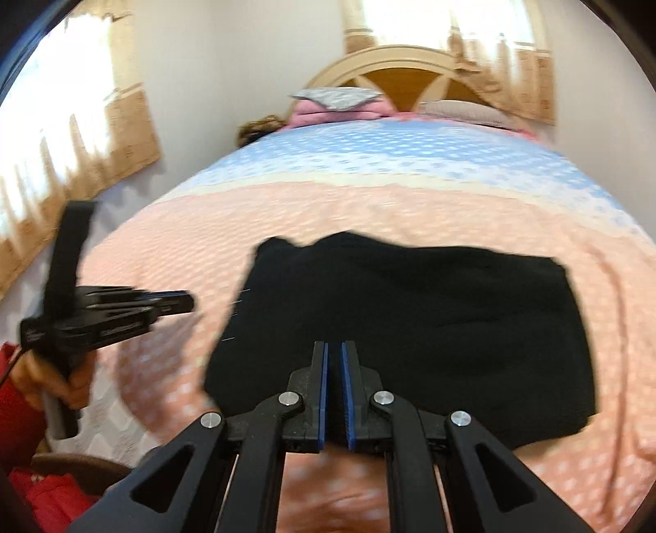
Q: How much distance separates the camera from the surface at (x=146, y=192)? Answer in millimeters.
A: 1262 mm
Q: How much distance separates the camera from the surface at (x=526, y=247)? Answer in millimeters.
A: 211 mm
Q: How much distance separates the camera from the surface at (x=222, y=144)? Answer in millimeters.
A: 1729 mm
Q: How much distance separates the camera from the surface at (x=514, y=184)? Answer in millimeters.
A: 383 mm
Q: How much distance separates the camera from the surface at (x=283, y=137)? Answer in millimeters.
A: 1023 mm
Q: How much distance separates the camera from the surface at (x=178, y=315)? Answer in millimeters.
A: 238 mm
